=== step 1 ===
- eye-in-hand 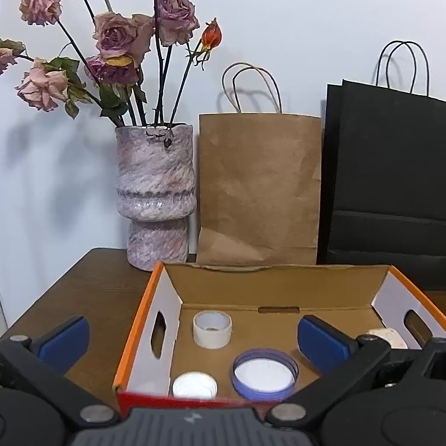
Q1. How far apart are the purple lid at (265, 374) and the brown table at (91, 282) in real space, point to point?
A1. 0.313m

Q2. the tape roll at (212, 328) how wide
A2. 0.044m

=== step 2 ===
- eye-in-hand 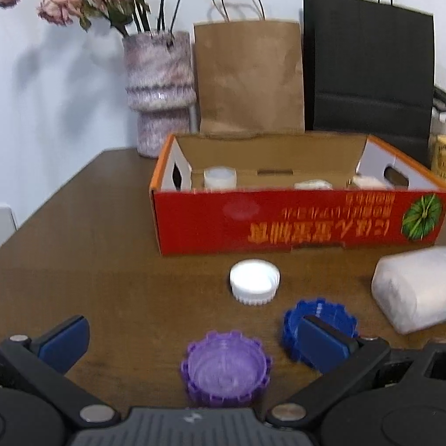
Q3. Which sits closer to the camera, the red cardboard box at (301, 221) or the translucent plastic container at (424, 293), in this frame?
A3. The translucent plastic container

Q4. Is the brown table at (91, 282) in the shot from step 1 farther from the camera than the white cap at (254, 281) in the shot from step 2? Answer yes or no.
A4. Yes

